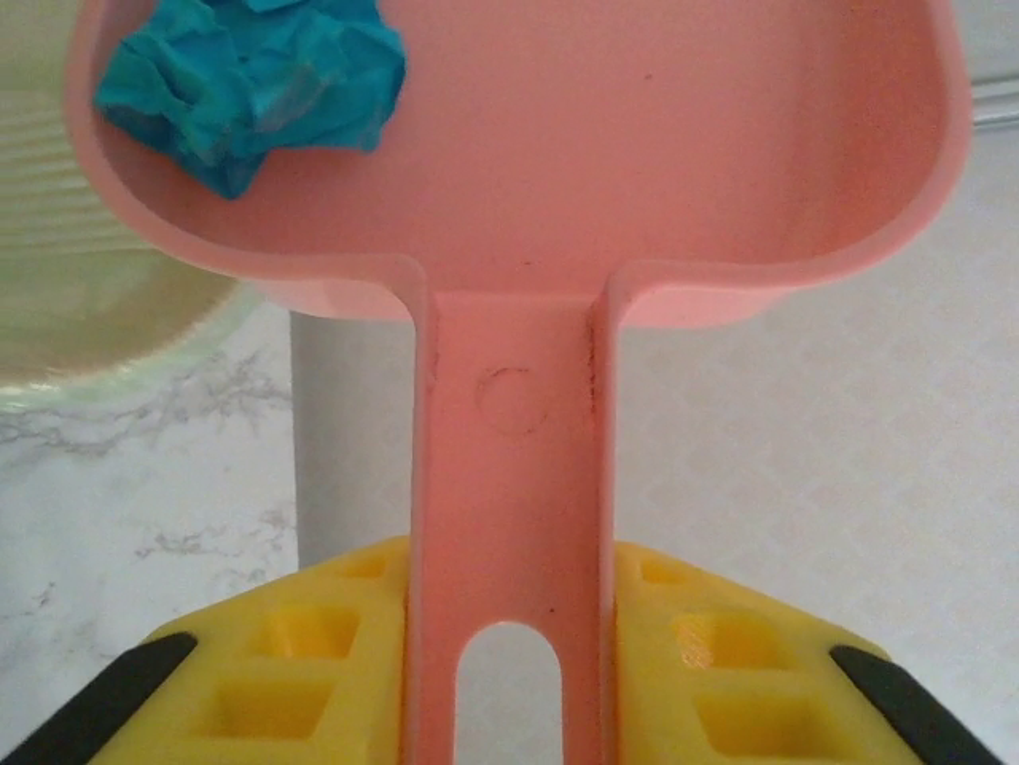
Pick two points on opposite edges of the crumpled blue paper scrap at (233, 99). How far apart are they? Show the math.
Real span ≈ 5.1 cm
Edge pixels: (93, 99), (397, 99)
Span in pixels = 397 - 93 = 304 px
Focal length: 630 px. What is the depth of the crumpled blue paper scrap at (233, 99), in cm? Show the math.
Distance = focal length * real span / span in pixels = 630 * 5.1 / 304 = 10.6 cm
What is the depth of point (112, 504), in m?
0.442
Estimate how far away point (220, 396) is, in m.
0.553
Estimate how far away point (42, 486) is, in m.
0.395
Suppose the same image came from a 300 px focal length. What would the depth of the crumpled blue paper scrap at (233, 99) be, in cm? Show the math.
Distance = focal length * real span / span in pixels = 300 * 5.1 / 304 = 5.0 cm
